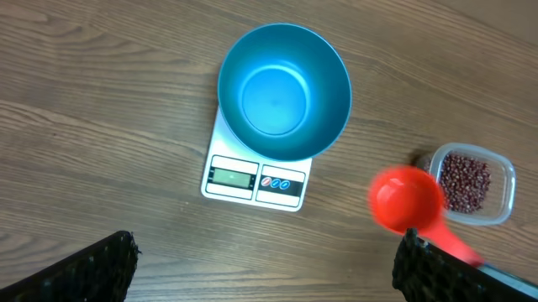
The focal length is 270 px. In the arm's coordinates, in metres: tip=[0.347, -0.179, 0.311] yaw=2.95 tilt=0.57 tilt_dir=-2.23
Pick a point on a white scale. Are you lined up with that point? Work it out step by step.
White scale: at (249, 179)
Where the gripper would land: (210, 185)
Offset right in the picture ≈ 0.056 m
Offset up in the picture ≈ 0.008 m
Picture right, in the arm's axes = (cos(yaw), sin(yaw)) = (cos(2.95), sin(2.95)) = (-0.982, 0.190)
Picture up, in the arm's axes = (-sin(yaw), cos(yaw)) = (-0.190, -0.982)
Move = offset right × picture right + offset up × picture up = 0.056 × (-0.982, 0.190) + 0.008 × (-0.190, -0.982) = (-0.057, 0.003) m
Goal = tip + move = (0.347, -0.179) + (-0.057, 0.003) = (0.290, -0.176) m
Distance to move = √((-0.057)² + 0.003²) = 0.057 m
Lined up (within 0.02 m)? 0.057 ≥ 0.02, so no
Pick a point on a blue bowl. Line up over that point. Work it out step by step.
Blue bowl: at (284, 85)
Where the gripper would land: (210, 185)
Offset right in the picture ≈ 0.100 m
Offset up in the picture ≈ 0.144 m
Picture right, in the arm's axes = (cos(yaw), sin(yaw)) = (cos(2.95), sin(2.95)) = (-0.982, 0.190)
Picture up, in the arm's axes = (-sin(yaw), cos(yaw)) = (-0.190, -0.982)
Move = offset right × picture right + offset up × picture up = 0.100 × (-0.982, 0.190) + 0.144 × (-0.190, -0.982) = (-0.126, -0.122) m
Goal = tip + move = (0.347, -0.179) + (-0.126, -0.122) = (0.221, -0.301) m
Distance to move = √((-0.126)² + (-0.122)²) = 0.175 m
Lined up to begin with (within 0.02 m)? 0.175 ≥ 0.02, so no
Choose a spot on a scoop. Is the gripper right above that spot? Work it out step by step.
Scoop: at (406, 195)
Where the gripper would land: (210, 185)
Offset right in the picture ≈ 0.169 m
Offset up in the picture ≈ 0.000 m
Picture right, in the arm's axes = (cos(yaw), sin(yaw)) = (cos(2.95), sin(2.95)) = (-0.982, 0.190)
Picture up, in the arm's axes = (-sin(yaw), cos(yaw)) = (-0.190, -0.982)
Move = offset right × picture right + offset up × picture up = 0.169 × (-0.982, 0.190) + 0.000 × (-0.190, -0.982) = (-0.166, 0.032) m
Goal = tip + move = (0.347, -0.179) + (-0.166, 0.032) = (0.181, -0.147) m
Distance to move = √((-0.166)² + 0.032²) = 0.169 m
Lined up (within 0.02 m)? 0.169 ≥ 0.02, so no
